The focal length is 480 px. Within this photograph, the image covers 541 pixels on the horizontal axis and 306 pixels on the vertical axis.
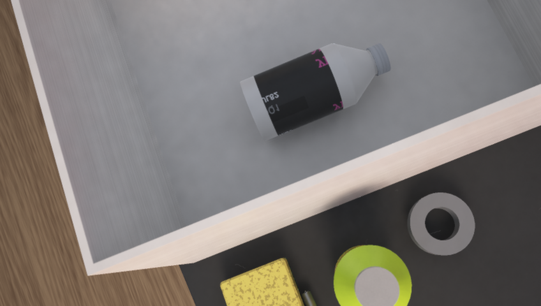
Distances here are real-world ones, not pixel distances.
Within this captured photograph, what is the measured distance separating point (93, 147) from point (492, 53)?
40.5 cm

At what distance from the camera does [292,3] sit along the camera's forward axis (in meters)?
0.541

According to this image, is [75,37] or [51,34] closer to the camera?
[51,34]

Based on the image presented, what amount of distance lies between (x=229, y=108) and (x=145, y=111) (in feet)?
0.310

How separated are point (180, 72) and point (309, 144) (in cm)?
16.9

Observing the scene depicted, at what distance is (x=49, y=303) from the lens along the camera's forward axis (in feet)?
4.842

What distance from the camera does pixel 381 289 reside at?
0.327 m

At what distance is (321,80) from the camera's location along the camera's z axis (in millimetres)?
451

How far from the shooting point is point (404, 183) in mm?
489

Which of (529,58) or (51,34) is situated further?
(529,58)

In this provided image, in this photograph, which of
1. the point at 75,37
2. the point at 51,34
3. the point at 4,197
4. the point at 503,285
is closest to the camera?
the point at 51,34

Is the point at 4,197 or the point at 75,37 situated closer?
the point at 75,37

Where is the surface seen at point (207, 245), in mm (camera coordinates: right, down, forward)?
(-50, 74, 382)

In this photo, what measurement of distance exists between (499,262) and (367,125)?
0.186 m

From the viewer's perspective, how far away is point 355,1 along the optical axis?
531 millimetres

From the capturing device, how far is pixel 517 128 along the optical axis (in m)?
0.421

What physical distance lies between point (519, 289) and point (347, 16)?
12.95 inches

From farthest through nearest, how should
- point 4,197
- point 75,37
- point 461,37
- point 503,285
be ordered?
point 4,197 > point 461,37 > point 503,285 > point 75,37

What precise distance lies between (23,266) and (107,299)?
30.3 centimetres

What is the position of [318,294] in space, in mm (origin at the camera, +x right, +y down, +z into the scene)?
(48, 143, 480)

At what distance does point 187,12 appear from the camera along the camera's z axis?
0.557 m

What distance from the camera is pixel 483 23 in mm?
506

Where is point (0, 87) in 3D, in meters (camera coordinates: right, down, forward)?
(-0.930, -0.226, 1.644)
